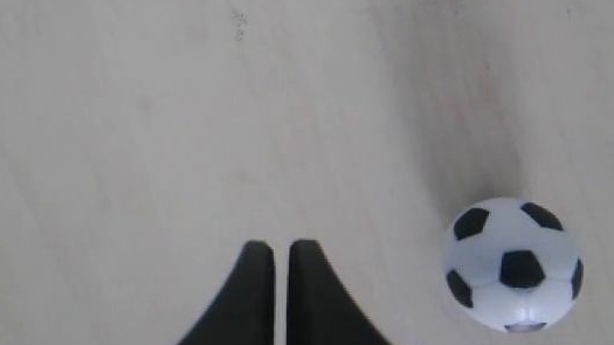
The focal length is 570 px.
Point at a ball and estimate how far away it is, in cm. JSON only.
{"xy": [511, 264], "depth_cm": 14.0}
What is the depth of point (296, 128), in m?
0.180
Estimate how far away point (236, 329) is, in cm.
8.2
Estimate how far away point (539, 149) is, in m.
0.172
